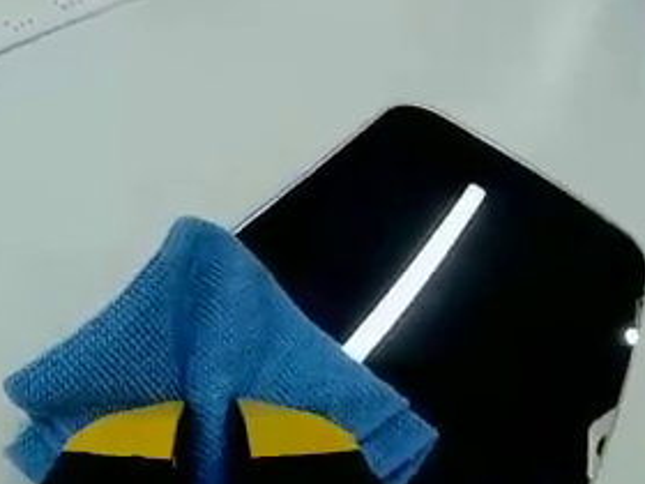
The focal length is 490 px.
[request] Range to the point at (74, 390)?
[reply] roughly 0.104 metres
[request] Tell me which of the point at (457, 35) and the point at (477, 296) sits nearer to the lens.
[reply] the point at (477, 296)
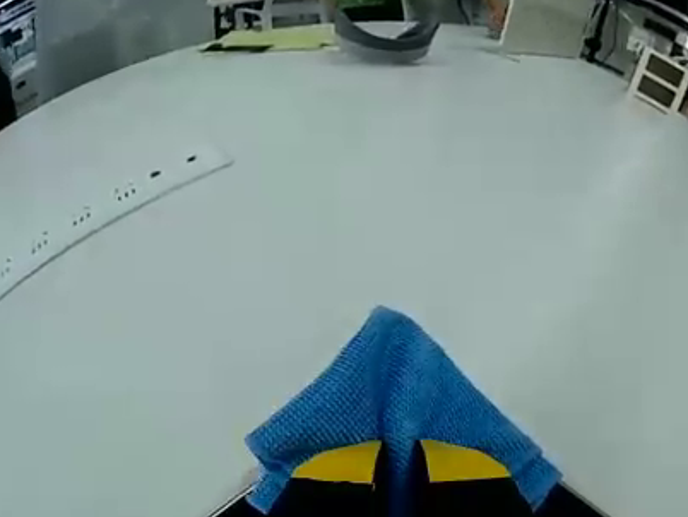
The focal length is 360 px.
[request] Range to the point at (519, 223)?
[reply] roughly 0.235 metres
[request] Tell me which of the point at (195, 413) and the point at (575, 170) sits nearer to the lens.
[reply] the point at (195, 413)
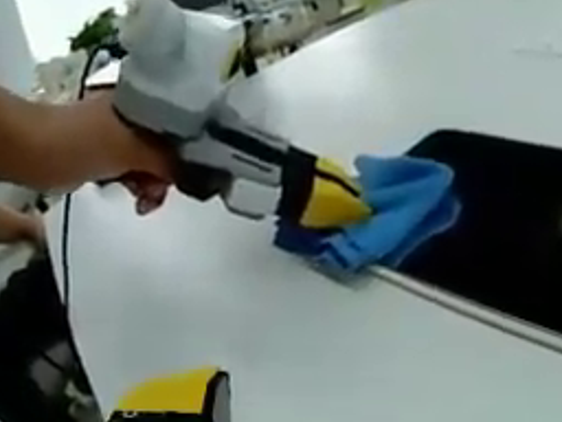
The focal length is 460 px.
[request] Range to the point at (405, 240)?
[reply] roughly 0.284 metres
